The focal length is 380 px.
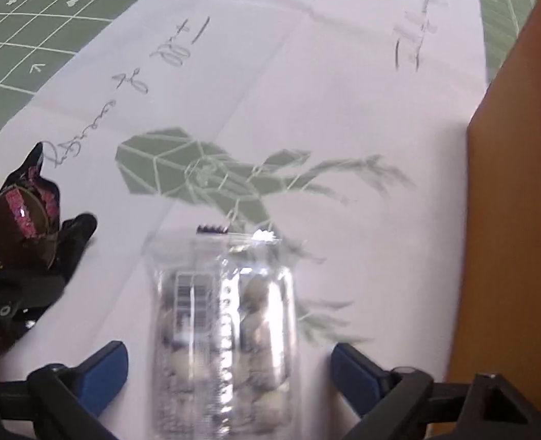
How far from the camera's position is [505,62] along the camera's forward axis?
0.17m

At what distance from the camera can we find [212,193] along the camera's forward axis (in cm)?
19.1

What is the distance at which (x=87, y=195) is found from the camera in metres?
0.19

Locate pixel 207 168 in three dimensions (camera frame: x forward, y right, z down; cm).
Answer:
(19.8, -3.2, -2.7)

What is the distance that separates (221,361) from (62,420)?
94 millimetres

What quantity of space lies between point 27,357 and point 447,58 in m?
0.34

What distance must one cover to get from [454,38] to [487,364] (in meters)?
0.28

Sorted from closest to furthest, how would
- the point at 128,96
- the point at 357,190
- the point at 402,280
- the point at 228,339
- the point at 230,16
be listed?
1. the point at 228,339
2. the point at 402,280
3. the point at 357,190
4. the point at 128,96
5. the point at 230,16

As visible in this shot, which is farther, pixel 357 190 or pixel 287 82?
pixel 287 82

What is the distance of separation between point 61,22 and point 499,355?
377mm

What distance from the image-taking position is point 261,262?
173 millimetres

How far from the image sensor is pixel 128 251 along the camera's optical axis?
173 millimetres

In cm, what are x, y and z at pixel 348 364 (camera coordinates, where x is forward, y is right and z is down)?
(12.0, 2.7, 4.7)

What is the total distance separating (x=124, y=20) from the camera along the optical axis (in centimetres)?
26.6

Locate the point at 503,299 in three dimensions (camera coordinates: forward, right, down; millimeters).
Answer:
(129, 92, 28)

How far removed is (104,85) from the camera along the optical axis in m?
0.23

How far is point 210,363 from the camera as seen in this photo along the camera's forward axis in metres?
0.15

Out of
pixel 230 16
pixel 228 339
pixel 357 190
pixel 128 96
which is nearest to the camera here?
pixel 228 339

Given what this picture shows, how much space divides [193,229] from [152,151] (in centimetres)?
5.5

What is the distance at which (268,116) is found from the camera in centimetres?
21.8

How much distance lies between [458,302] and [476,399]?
110 millimetres

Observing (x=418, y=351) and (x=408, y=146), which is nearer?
(x=418, y=351)
